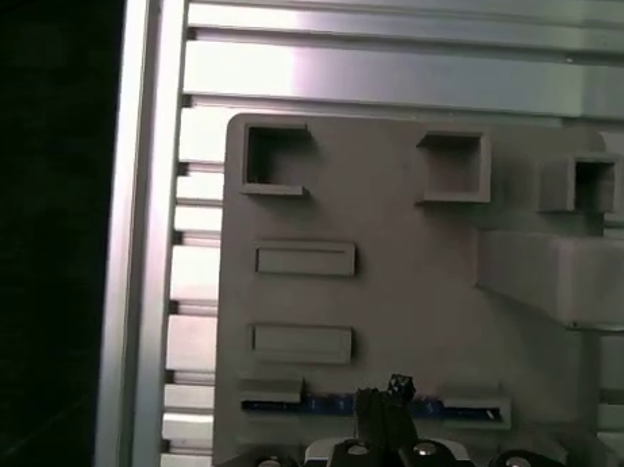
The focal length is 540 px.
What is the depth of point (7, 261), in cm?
110.5
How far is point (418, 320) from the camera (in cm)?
30.0
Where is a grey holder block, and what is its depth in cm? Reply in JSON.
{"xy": [586, 282], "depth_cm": 16.4}
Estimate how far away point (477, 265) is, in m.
0.300
